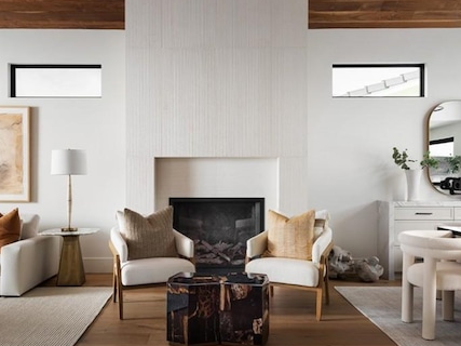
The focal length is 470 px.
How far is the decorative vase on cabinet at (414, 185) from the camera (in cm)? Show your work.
Edges: (411, 168), (414, 200)
True size ≈ 39.3 cm
Size in the image = sqrt((414 - 411)^2 + (200 - 168)^2) = 32 px
Depth = focal length * true size / size in the image = 470 * 39.3 / 32 = 577.2 cm
